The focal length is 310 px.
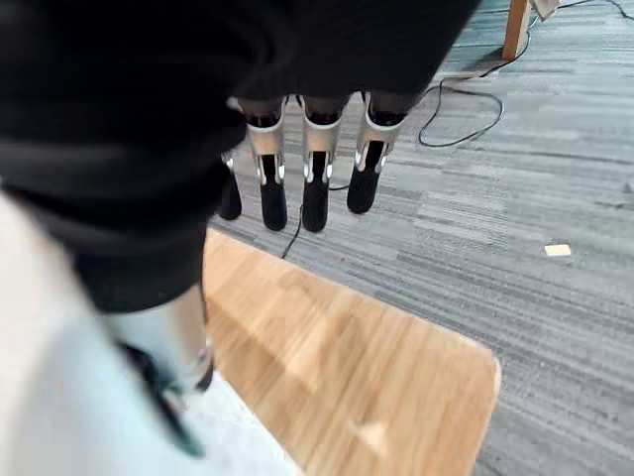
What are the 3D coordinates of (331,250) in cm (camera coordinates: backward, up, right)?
(-85.8, 1.5, 5.9)

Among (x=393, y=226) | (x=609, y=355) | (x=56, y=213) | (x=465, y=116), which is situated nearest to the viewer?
(x=56, y=213)

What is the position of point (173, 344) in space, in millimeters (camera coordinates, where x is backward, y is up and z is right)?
(-77, -22, -34)

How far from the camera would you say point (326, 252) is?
858mm

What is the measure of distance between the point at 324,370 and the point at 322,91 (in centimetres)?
12.2

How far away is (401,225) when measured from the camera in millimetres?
842

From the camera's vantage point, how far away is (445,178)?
89.9 cm

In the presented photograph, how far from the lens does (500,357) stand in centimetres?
56.9

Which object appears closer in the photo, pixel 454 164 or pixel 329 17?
pixel 329 17

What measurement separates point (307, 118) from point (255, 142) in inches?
1.03

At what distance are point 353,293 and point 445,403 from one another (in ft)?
0.223

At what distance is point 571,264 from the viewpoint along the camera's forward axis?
0.641 m

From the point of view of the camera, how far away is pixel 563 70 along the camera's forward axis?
1046 millimetres

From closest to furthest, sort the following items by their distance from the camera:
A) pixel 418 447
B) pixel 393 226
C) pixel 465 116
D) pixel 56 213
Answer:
pixel 56 213
pixel 418 447
pixel 393 226
pixel 465 116

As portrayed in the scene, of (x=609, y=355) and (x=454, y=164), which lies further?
(x=454, y=164)

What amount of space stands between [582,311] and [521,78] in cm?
91.6

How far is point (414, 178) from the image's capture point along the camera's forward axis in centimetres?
93.9

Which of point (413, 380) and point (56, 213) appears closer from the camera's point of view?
point (56, 213)

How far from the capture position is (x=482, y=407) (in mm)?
124

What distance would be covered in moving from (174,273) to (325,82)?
0.053 m

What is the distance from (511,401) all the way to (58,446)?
63.8 cm

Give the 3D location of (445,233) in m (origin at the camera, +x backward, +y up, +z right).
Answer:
(-0.783, 0.056, 0.341)

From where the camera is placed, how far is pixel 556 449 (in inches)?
18.38
